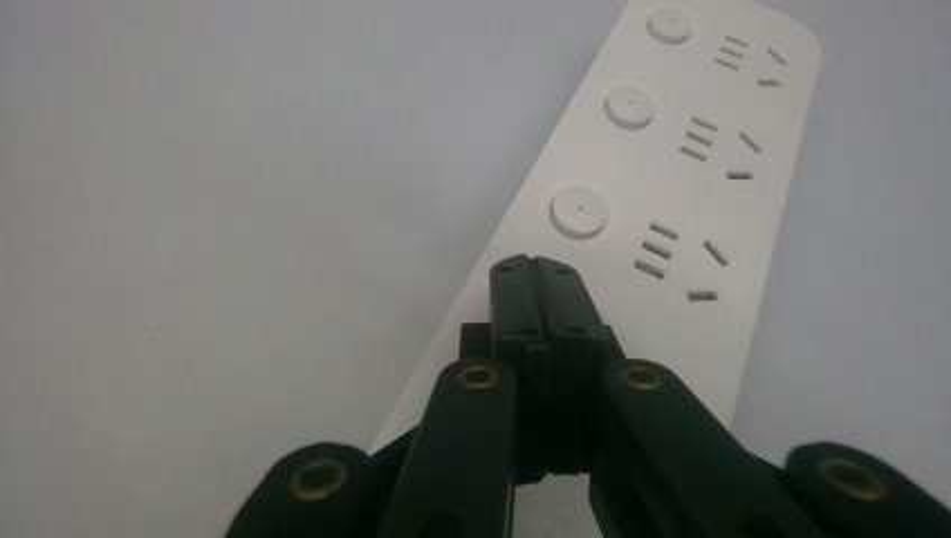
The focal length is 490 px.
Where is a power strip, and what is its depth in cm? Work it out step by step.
Position in the image: (649, 205)
Endpoints: (517, 195), (752, 328)
Size in the image = sqrt((752 - 517)^2 + (328 - 195)^2) = 270 px
Physical size ≈ 6.8 cm
Depth = focal length * physical size / size in the image = 490 * 6.8 / 270 = 12.3 cm
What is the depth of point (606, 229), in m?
0.13
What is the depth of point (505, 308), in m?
0.08
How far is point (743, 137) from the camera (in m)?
0.15
